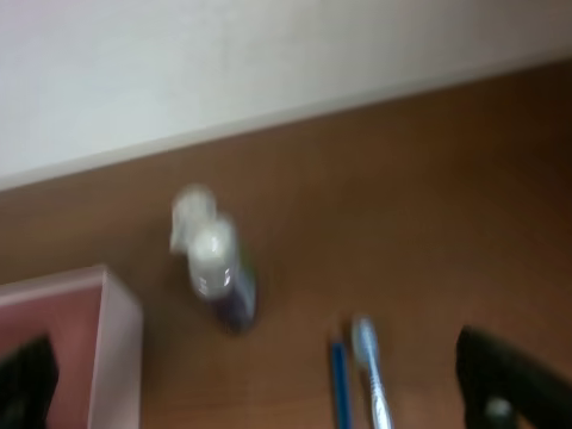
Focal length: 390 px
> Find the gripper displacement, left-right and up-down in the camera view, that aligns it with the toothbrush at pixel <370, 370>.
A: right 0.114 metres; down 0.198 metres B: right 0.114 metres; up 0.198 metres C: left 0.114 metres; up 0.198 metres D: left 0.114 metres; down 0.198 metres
A
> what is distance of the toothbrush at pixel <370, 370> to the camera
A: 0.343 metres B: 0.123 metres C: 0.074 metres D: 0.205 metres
A
